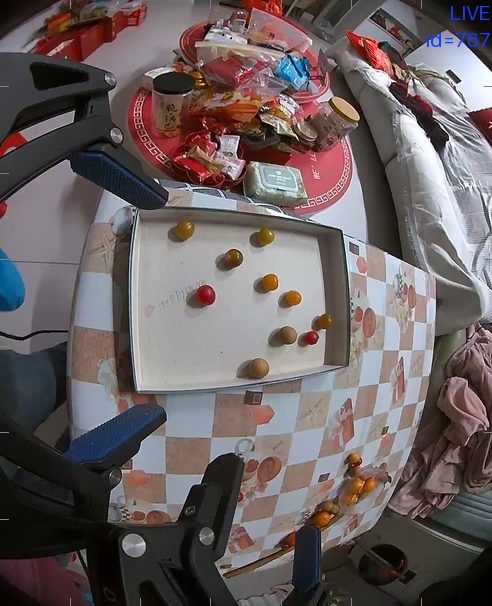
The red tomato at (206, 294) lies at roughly 10.4 in from the camera.
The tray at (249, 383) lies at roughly 10.6 in from the camera.
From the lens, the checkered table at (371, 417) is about 14.4 in away.
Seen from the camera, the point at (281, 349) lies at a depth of 12.3 in.
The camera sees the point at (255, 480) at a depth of 11.5 in.
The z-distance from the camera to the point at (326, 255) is 13.6 in.
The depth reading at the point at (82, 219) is 29.3 in.
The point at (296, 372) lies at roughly 12.2 in from the camera.
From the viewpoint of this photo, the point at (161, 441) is 10.3 in away.
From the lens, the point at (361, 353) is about 14.2 in away.
